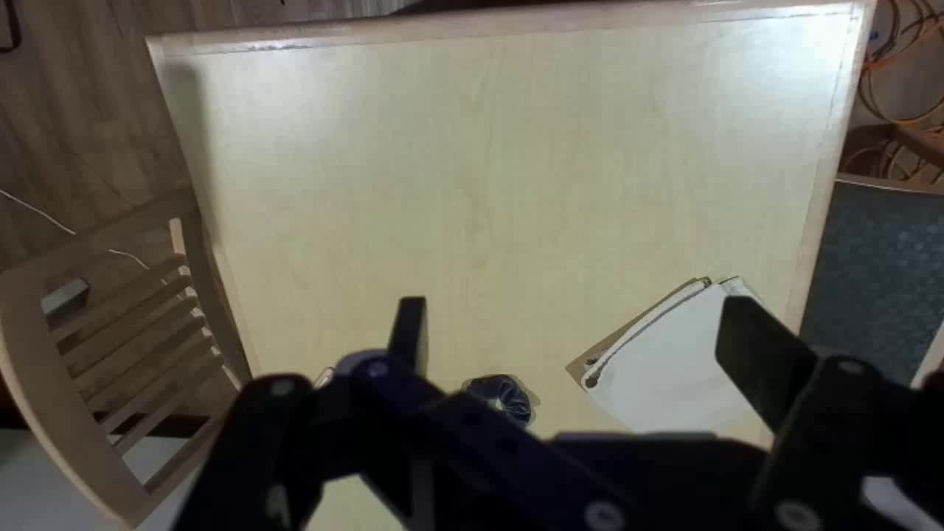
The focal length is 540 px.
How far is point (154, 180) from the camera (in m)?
1.624
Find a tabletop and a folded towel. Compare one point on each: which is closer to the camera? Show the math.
Tabletop: pixel (479, 184), depth ≈ 62.4 cm
Folded towel: pixel (672, 368), depth ≈ 68.8 cm
Comparison: 62.4 < 68.8
Answer: tabletop
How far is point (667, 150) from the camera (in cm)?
57.4
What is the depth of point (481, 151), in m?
0.606
